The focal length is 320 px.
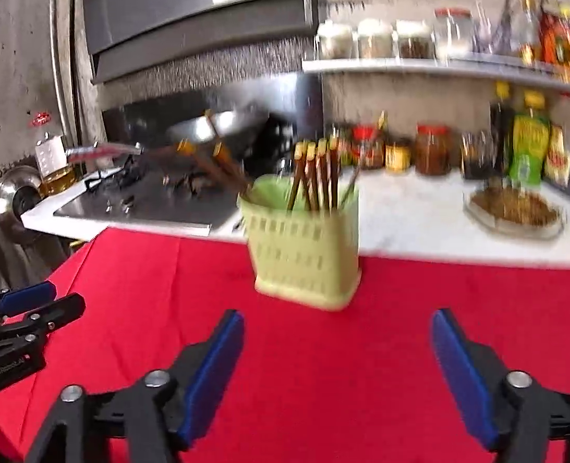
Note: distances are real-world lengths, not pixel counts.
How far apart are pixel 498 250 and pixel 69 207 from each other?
117.7cm

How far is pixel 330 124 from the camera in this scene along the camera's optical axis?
807 mm

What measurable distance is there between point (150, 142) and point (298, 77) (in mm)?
445

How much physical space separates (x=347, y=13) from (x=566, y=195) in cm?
73.1

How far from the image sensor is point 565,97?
51.3 centimetres

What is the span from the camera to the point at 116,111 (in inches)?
43.54

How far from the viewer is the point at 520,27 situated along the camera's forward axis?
1.519 feet

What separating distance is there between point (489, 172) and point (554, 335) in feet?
1.693

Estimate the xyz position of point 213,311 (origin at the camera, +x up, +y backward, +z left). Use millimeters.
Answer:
(-109, -429, 101)

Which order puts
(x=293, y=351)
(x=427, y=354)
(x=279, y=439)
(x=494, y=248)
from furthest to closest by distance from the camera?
1. (x=494, y=248)
2. (x=293, y=351)
3. (x=427, y=354)
4. (x=279, y=439)

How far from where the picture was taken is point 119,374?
341 mm

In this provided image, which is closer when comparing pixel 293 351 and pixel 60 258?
pixel 293 351

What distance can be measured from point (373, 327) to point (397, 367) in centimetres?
6.6

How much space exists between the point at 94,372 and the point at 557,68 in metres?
1.017

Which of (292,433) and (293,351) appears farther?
(293,351)

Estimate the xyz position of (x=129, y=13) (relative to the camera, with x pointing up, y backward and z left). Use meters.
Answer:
(0.721, -0.808, 0.564)

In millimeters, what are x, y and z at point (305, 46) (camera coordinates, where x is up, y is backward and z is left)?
(495, -761, -38)

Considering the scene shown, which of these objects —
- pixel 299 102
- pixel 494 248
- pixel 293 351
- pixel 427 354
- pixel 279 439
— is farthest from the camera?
pixel 299 102

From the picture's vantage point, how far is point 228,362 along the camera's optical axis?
0.310 ft

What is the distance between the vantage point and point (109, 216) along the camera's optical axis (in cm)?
76.3

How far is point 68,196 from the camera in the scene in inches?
41.13

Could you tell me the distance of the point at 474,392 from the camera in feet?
0.207

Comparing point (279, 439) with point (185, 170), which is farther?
point (185, 170)
